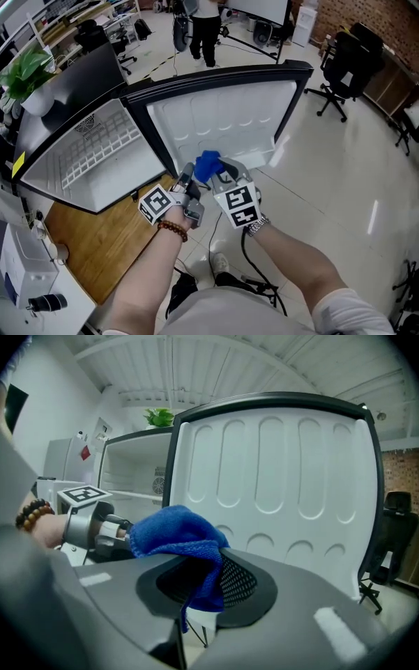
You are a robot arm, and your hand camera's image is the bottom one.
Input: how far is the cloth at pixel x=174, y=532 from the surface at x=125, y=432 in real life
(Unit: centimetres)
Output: approx. 339.0 cm
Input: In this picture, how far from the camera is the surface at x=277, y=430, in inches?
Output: approx. 4.9 in
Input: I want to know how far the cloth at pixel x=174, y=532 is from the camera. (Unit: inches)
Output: approx. 3.7 in
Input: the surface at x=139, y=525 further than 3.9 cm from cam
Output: yes
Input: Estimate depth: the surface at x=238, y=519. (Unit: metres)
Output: approx. 0.160 m
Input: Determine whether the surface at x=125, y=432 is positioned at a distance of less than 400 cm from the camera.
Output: yes
